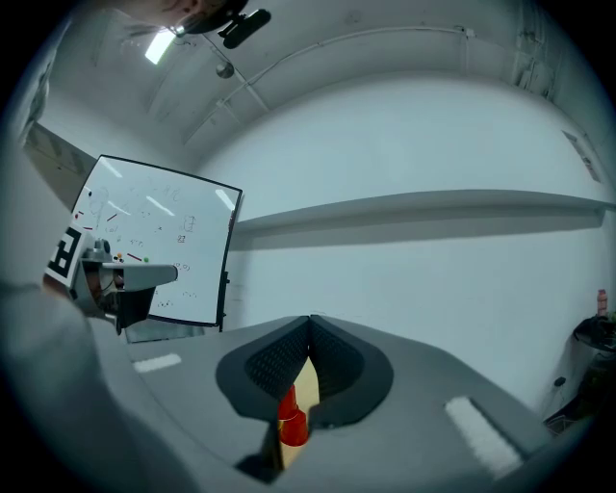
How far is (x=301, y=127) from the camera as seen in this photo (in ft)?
3.065

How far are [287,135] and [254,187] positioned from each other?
51.0cm

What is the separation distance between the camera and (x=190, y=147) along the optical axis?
1850 millimetres

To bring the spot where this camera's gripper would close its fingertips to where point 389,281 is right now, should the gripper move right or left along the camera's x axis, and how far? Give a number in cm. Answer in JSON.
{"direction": "right", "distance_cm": 35.1}

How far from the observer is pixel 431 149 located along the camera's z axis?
486mm

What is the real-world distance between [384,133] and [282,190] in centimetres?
64.6

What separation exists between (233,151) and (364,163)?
1.532 metres

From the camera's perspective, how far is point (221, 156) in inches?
60.29

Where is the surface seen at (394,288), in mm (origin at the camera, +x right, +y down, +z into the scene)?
(361, 193, 569)

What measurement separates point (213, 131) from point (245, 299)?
8.074 feet

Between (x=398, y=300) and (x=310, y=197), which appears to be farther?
(x=310, y=197)

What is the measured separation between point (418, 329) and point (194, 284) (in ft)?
3.668

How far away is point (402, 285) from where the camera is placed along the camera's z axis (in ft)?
1.823

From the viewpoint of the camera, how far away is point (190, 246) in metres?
0.693

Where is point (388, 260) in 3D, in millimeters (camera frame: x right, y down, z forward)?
(349, 74, 612)

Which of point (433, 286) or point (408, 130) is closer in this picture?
point (433, 286)

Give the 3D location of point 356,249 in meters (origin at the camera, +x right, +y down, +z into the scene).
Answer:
(0.221, 0.028, 0.688)

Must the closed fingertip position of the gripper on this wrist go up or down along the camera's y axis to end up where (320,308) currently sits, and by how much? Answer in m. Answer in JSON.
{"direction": "down", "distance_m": 0.265}

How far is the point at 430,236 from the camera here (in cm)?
55.3

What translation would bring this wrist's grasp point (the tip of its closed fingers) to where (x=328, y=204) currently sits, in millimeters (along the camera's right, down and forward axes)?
(86, -232, 537)

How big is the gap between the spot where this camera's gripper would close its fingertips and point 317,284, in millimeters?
636

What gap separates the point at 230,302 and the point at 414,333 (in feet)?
3.692

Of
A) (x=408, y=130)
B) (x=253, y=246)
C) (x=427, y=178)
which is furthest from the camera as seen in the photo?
(x=253, y=246)

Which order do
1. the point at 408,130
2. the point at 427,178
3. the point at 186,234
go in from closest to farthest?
the point at 427,178
the point at 408,130
the point at 186,234

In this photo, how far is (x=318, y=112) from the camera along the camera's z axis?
930mm

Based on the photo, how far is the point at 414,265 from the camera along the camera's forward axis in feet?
1.827
